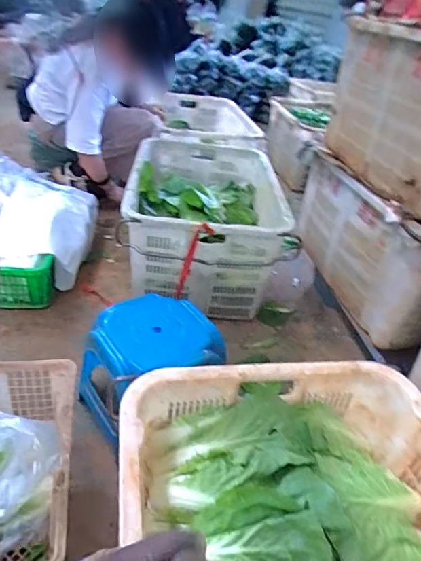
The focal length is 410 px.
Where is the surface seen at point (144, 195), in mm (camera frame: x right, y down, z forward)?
(-212, -273, 1314)

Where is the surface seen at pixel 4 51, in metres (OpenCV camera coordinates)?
(-1.048, -1.162, 2.086)

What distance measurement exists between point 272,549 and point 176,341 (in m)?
0.449

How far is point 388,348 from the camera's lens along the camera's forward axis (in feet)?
3.448

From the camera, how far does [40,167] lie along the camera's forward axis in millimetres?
1775

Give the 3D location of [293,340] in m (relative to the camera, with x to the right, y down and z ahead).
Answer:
(0.252, 0.182, 1.242)

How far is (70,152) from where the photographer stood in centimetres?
156.8

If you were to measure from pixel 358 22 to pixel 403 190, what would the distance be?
1.517 feet

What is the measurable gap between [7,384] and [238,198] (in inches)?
38.43

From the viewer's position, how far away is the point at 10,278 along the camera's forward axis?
1151mm

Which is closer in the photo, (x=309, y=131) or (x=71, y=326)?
(x=71, y=326)

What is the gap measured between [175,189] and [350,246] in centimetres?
59.7

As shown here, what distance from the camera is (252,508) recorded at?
1.688 feet

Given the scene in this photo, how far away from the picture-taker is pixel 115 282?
1350 millimetres

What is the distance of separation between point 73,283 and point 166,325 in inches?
21.51

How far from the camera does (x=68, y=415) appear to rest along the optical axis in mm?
667

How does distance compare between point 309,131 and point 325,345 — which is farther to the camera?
point 309,131

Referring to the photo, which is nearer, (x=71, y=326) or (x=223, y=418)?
(x=223, y=418)

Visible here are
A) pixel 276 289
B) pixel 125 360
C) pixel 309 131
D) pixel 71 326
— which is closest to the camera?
pixel 125 360

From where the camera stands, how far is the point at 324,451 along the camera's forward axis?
639 mm

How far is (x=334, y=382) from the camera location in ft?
2.320

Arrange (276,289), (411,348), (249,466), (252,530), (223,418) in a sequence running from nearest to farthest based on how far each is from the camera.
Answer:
1. (252,530)
2. (249,466)
3. (223,418)
4. (411,348)
5. (276,289)

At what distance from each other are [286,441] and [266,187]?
101.4 centimetres
